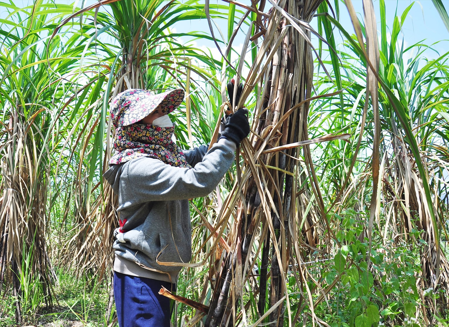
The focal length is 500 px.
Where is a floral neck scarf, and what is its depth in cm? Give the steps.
Location: (146, 145)
Opposite edges: (114, 139), (182, 151)
Apparent size = √((182 − 114)² + (151 − 139)²) = 69 px
Physical size ≈ 30.6 cm
Distance = focal length × physical size ÷ apparent size = 500 × 30.6 ÷ 69 = 221.7 cm
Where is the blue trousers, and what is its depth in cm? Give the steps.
Location: (141, 301)
Opposite edges: (113, 285), (169, 318)
Apparent size = √((169 − 113)² + (318 − 285)²) = 65 px
Physical size ≈ 28.4 cm
Distance = focal length × physical size ÷ apparent size = 500 × 28.4 ÷ 65 = 218.5 cm
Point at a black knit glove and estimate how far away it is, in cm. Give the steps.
Location: (236, 126)
Opposite edges: (230, 139), (245, 108)
Apparent size = √((245 − 230)² + (139 − 108)²) = 34 px
Physical size ≈ 13.1 cm
Distance = focal length × physical size ÷ apparent size = 500 × 13.1 ÷ 34 = 192.6 cm
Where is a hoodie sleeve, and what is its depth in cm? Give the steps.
Location: (175, 178)
Opposite edges: (120, 190), (231, 163)
Apparent size = √((231 − 120)² + (190 − 163)²) = 114 px
Physical size ≈ 46.8 cm
Distance = focal length × physical size ÷ apparent size = 500 × 46.8 ÷ 114 = 205.3 cm
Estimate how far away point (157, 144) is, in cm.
225.6
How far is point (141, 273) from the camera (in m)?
2.18
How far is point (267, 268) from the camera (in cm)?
197.4
